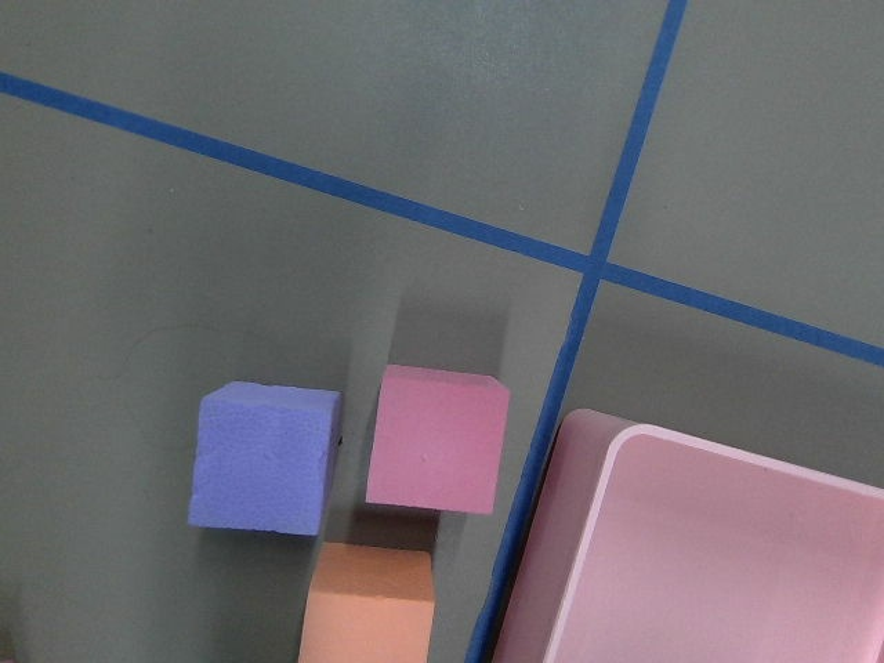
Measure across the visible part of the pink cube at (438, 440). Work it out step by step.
Physical size ≈ 5.9 cm
Opposite edges: (375, 432), (501, 448)
Size in pixels = √((501 − 375)² + (448 − 432)²) = 127 px
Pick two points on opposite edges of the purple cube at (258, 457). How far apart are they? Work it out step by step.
Physical size ≈ 6.1 cm
Opposite edges: (198, 451), (334, 465)
Size in pixels = √((334 − 198)² + (465 − 451)²) = 137 px
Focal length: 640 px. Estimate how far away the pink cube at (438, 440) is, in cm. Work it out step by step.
Depth = focal length × physical size / size in pixels = 640 × 5.9 / 127 = 29.7 cm
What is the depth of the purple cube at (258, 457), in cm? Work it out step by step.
Depth = focal length × physical size / size in pixels = 640 × 6.1 / 137 = 28.5 cm
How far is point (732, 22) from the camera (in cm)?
35.6
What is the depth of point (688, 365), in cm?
36.2
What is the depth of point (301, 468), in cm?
29.0
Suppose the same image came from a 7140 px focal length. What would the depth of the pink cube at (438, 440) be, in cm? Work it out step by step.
Depth = focal length × physical size / size in pixels = 7140 × 5.9 / 127 = 331.7 cm
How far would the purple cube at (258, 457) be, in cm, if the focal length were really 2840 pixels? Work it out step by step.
Depth = focal length × physical size / size in pixels = 2840 × 6.1 / 137 = 126.5 cm
